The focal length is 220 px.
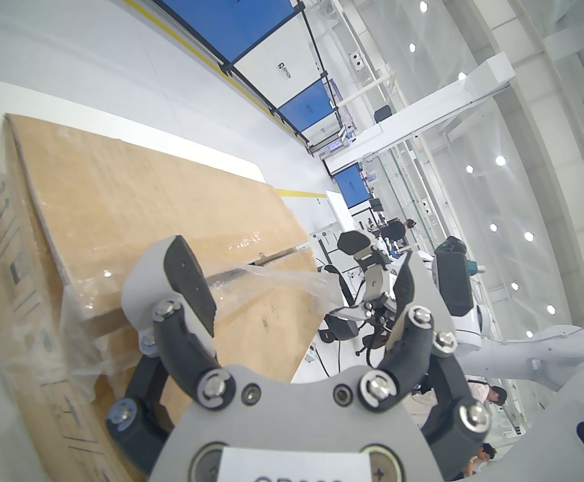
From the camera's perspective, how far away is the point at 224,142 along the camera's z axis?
1978mm

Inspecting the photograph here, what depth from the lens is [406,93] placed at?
6.884 meters

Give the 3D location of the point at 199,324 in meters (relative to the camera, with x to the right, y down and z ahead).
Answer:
(-0.039, 0.033, 0.085)

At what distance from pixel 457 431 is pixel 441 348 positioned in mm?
24

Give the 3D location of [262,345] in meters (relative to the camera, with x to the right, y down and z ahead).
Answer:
(-0.032, 0.095, 0.196)

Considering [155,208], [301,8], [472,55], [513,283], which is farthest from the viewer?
[513,283]

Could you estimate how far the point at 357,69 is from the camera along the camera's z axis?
21.843ft

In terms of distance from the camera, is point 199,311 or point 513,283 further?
point 513,283

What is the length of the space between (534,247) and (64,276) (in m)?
9.788

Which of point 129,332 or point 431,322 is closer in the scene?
point 431,322

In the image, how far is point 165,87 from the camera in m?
1.486

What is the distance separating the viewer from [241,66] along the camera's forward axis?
265.1 cm

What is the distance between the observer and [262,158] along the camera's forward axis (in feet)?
8.941

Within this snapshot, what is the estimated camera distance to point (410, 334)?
71 mm

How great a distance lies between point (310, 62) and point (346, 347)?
3.868 metres

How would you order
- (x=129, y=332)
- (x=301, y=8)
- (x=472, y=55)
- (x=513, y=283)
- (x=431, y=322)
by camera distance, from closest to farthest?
(x=431, y=322) < (x=129, y=332) < (x=301, y=8) < (x=472, y=55) < (x=513, y=283)

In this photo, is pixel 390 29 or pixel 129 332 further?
pixel 390 29

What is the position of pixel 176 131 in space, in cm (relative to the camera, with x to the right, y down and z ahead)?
(-81.8, -73.4, 142.6)

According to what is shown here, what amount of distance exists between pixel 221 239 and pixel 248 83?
11.727ft

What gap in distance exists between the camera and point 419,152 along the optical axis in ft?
24.398

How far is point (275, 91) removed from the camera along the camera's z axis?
11.013 ft

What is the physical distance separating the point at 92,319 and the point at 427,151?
29.520 ft

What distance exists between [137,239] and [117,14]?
7.094 ft
